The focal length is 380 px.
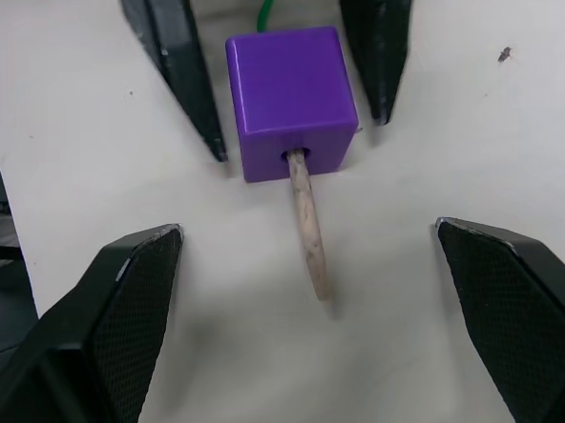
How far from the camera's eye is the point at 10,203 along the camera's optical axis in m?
0.102

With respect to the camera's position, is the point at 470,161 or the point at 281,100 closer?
the point at 281,100

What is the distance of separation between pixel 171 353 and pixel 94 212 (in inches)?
1.75

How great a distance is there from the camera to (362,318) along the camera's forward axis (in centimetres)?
9.6

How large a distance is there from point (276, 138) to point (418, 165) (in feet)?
0.161

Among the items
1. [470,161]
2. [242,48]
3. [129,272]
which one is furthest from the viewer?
[470,161]

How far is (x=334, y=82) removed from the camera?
0.290 feet

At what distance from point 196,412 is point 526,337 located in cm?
7.2

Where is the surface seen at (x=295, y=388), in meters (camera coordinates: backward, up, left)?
(-0.090, -0.043, -0.003)

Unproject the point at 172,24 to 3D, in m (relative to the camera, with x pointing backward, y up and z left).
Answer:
(-0.083, 0.043, 0.025)

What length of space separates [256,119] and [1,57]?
0.321 feet

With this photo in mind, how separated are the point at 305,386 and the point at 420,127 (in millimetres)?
82

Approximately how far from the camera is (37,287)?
0.095m

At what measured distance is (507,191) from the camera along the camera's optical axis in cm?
11.0

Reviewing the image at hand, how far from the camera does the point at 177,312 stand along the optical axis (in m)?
0.095

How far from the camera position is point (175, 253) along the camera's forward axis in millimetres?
96

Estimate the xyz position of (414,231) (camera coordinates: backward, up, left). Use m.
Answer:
(-0.104, -0.005, -0.036)

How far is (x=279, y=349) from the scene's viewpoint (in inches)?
3.66

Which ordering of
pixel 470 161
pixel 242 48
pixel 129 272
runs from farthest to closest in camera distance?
pixel 470 161
pixel 242 48
pixel 129 272

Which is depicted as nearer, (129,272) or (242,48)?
(129,272)

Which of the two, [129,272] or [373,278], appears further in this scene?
[373,278]

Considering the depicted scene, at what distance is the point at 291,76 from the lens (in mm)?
89

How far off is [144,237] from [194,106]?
0.033 metres
